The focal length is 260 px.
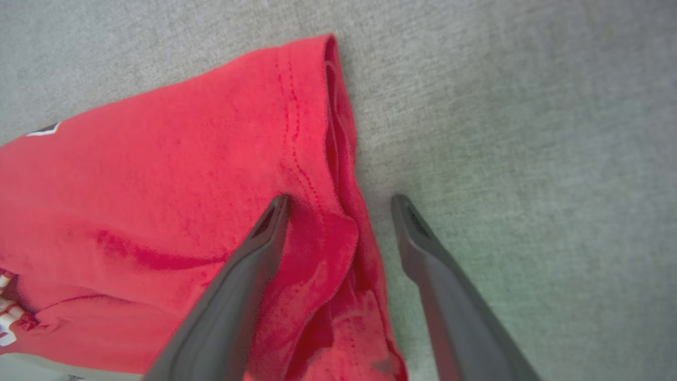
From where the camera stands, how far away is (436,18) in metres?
0.081

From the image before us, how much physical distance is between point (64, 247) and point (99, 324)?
0.062m

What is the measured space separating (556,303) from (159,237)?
0.547 feet

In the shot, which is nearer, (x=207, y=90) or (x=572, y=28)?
(x=572, y=28)

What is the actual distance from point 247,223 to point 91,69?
11.7 centimetres

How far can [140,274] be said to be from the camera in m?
0.126

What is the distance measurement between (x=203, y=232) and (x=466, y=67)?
121 millimetres

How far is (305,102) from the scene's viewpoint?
0.089 metres

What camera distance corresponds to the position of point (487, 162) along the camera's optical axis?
3.32 inches

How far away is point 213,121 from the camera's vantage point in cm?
10.3

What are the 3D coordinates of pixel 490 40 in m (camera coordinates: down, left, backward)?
(-0.046, -0.047, -0.078)

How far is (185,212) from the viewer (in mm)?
115

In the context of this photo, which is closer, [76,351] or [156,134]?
[156,134]

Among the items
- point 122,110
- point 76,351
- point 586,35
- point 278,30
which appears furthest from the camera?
point 76,351

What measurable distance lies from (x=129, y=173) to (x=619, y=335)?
209 millimetres

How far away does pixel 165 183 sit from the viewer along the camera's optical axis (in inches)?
4.54

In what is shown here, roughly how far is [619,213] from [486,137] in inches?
1.87

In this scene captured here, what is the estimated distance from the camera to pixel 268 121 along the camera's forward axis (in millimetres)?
95

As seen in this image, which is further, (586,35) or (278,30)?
(278,30)

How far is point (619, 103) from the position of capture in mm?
72

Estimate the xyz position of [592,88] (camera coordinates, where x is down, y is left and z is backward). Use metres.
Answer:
(-0.029, -0.076, -0.073)

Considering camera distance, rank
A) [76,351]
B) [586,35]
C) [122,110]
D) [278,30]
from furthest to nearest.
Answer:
[76,351]
[122,110]
[278,30]
[586,35]

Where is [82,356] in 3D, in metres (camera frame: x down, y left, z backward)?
(0.119, 0.179, -0.170)
